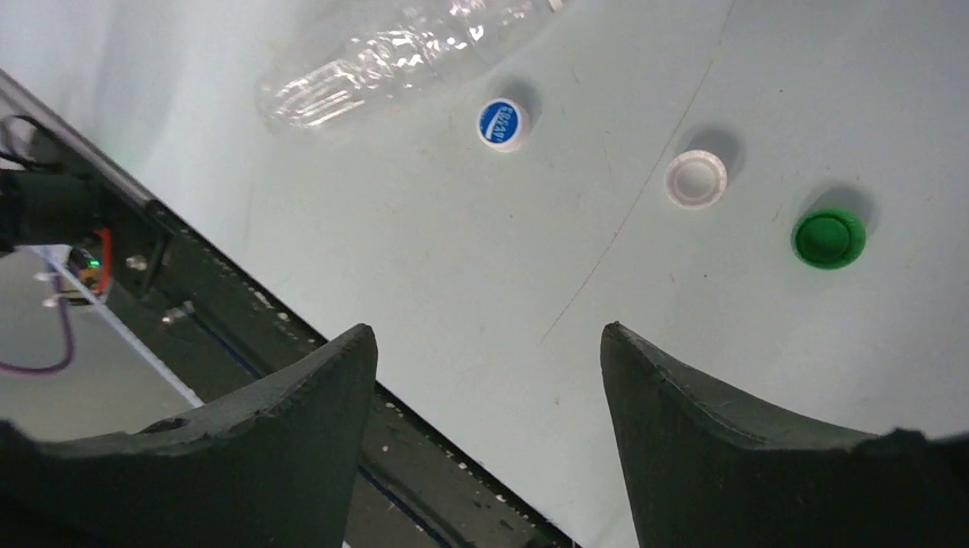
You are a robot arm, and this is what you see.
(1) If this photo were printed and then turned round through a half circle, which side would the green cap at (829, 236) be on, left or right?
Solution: left
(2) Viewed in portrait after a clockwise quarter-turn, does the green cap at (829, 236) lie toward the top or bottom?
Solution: bottom
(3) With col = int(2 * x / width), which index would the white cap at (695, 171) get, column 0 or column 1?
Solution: column 1
